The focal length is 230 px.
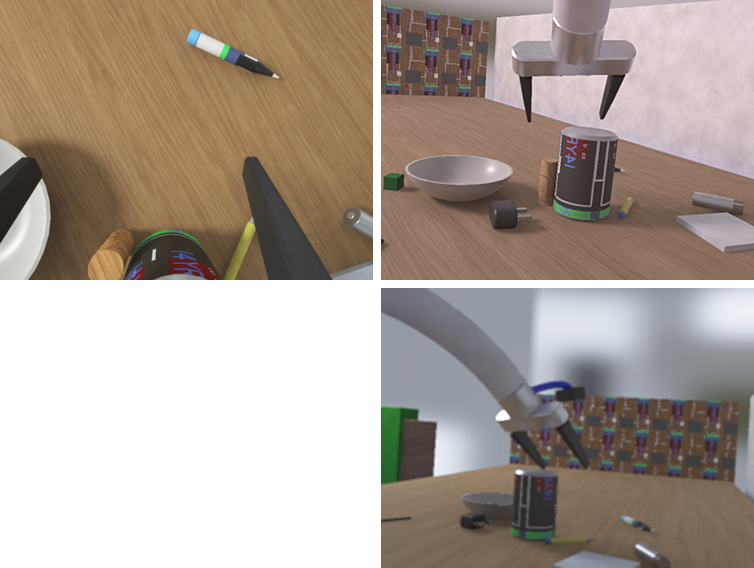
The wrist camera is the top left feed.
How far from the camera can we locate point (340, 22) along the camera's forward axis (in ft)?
0.92

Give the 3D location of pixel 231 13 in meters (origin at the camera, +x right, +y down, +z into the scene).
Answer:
(0.052, -0.144, 0.266)

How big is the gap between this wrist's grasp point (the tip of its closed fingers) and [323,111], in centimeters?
23.0

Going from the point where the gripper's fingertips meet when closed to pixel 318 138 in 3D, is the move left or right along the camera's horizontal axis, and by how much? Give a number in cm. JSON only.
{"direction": "right", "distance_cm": 16.8}

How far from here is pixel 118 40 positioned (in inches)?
9.67

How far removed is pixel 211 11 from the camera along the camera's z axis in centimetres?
26.3

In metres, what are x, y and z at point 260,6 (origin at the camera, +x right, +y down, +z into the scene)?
(0.087, -0.156, 0.272)

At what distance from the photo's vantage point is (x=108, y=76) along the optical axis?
23.8cm

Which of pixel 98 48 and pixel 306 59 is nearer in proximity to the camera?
pixel 98 48

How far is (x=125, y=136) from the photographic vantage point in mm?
231

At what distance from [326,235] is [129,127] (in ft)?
0.75

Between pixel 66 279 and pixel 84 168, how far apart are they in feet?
0.32

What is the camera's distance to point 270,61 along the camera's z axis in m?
0.26

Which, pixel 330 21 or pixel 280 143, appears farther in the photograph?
pixel 330 21

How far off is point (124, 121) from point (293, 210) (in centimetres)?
19.5

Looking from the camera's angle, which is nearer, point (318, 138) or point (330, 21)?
point (318, 138)

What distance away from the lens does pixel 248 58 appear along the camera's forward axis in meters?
0.24

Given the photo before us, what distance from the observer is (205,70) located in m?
0.25

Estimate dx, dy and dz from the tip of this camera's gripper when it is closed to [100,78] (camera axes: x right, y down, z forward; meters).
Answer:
(-0.065, -0.075, 0.119)

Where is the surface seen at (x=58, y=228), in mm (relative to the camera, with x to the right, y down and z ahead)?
(-117, 80, 211)

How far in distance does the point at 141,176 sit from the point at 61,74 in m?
0.13

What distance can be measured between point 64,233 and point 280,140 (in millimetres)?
230

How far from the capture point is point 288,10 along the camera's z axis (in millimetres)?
275

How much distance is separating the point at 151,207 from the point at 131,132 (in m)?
0.08
